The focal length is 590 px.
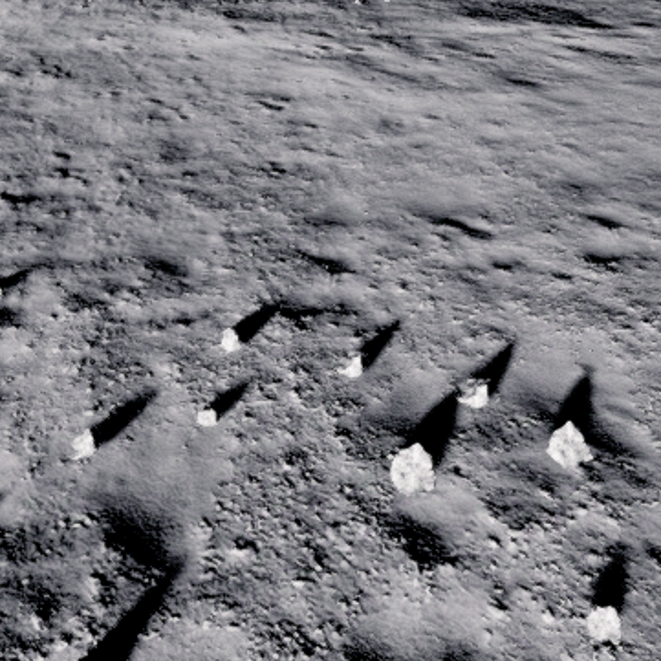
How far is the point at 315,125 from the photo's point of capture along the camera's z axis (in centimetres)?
1182

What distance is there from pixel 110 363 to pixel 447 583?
14.3 ft

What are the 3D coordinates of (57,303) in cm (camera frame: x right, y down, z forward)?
(-343, -39, 785)

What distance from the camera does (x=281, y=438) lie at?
5.85m

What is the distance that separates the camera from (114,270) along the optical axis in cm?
831

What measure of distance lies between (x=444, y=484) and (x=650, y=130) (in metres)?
9.08

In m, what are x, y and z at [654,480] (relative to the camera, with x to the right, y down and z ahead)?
(2.88, 1.32, 5.05)

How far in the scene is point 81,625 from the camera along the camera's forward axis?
4.73 metres

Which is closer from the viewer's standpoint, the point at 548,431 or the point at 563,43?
the point at 548,431

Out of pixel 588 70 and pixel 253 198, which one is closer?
pixel 253 198

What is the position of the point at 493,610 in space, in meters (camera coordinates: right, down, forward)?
(1.23, 2.06, 4.43)

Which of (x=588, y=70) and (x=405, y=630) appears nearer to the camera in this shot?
(x=405, y=630)

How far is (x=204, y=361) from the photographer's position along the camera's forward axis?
678cm

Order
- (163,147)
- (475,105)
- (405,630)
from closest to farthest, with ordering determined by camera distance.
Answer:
(405,630) < (163,147) < (475,105)

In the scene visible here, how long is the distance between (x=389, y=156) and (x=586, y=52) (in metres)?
8.22

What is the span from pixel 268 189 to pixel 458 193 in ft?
10.4

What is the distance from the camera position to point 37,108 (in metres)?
13.4

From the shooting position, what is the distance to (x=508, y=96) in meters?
12.4

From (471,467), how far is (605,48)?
14.3 m

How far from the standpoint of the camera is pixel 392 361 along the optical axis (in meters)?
6.49

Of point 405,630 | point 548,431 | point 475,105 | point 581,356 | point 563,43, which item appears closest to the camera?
point 405,630

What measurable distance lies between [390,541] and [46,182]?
8.91 metres

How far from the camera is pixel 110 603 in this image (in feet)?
15.8
